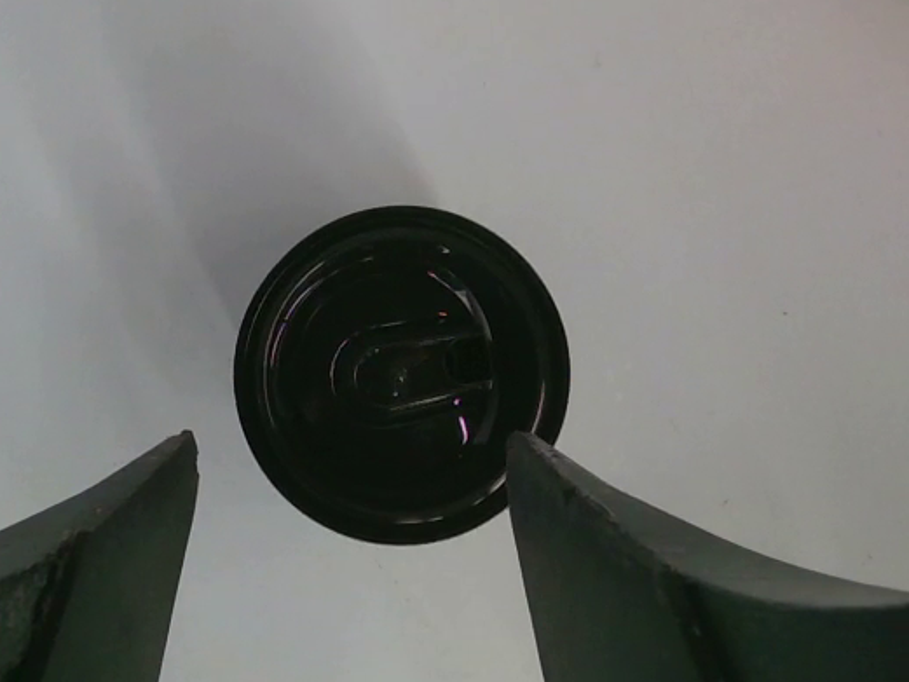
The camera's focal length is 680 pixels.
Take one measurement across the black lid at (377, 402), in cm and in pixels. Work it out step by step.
Real size ≈ 8.9 cm
Edge pixels: (299, 508), (499, 240)
Size in pixels = √((499 - 299)² + (508 - 240)²) = 334 px
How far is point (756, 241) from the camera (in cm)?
26.7
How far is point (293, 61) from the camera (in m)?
0.257
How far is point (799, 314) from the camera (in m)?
0.271
